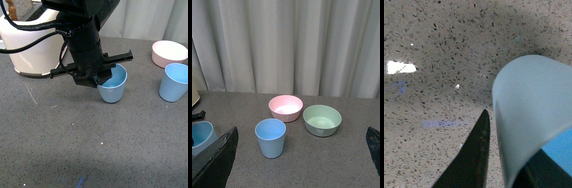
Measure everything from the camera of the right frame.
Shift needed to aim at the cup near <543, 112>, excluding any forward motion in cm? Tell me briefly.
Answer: Approximately 1.7 centimetres right and 2.5 centimetres up.
